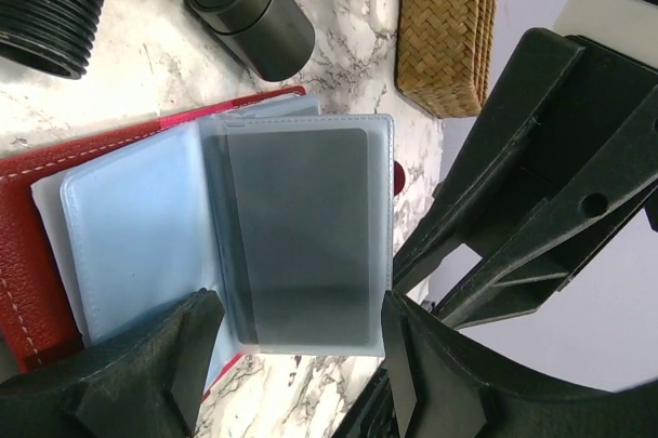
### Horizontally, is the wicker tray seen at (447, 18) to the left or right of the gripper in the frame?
Right

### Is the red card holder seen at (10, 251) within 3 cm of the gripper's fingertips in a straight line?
No

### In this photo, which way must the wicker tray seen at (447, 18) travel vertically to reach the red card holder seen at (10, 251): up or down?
Down

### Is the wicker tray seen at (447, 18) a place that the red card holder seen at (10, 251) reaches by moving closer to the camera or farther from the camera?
Farther

